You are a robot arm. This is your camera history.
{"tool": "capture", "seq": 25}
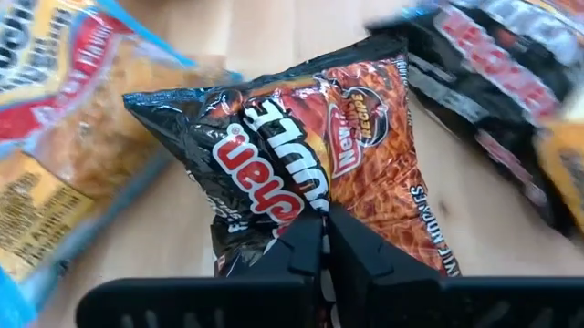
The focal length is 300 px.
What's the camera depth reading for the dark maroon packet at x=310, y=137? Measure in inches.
Roughly 4.0 inches
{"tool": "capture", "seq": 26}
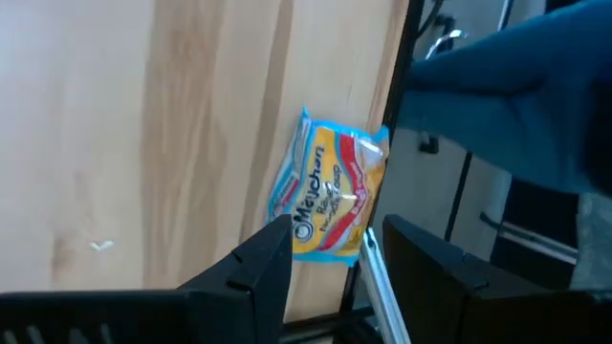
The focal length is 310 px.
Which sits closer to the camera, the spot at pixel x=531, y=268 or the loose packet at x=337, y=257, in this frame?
The loose packet at x=337, y=257
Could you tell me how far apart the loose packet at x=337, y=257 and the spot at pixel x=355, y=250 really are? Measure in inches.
Roughly 0.9 inches
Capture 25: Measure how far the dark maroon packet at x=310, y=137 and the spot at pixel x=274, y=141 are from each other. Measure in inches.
Roughly 0.5 inches
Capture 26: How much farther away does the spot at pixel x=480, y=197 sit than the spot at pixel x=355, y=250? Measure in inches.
Roughly 65.2 inches
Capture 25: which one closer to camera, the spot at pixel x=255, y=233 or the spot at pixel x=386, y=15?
The spot at pixel x=255, y=233
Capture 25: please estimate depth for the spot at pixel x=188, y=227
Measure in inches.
Roughly 5.2 inches
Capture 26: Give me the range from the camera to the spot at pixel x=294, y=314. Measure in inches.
Roughly 13.2 inches
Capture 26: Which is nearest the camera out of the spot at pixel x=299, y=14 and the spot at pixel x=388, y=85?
The spot at pixel x=299, y=14
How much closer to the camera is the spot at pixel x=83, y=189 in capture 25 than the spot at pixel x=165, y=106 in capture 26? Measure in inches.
3.7 inches
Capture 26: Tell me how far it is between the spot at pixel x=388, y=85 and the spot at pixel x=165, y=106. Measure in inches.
Roughly 9.0 inches
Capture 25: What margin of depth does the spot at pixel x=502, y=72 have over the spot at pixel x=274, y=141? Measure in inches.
Roughly 1.5 inches
